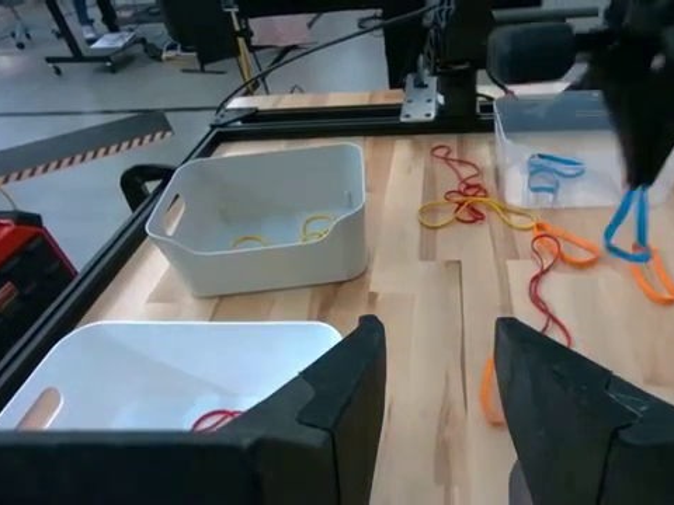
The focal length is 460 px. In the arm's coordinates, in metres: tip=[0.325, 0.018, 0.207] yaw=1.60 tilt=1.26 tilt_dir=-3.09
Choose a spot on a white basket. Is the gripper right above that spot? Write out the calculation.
White basket: pixel (253, 194)
Spot straight below the gripper: below the image
Offset right in the image ~ -0.188 m
Offset up in the image ~ 0.372 m
Image right, in the arm's axes = (cos(yaw), sin(yaw)) = (cos(1.60), sin(1.60)) = (-0.029, 1.000)
Image up, in the arm's axes = (-sin(yaw), cos(yaw)) = (-1.000, -0.029)
Move = offset right * image right + offset up * image up = -0.188 * (-0.029, 1.000) + 0.372 * (-1.000, -0.029) = (-0.367, -0.199) m
Goal = tip + move = (0.325, 0.018) + (-0.367, -0.199) = (-0.042, -0.181) m
Distance to move = sqrt((-0.367)**2 + (-0.199)**2) = 0.417 m
Lined up (within 0.02 m)? 0.417 >= 0.02, so no
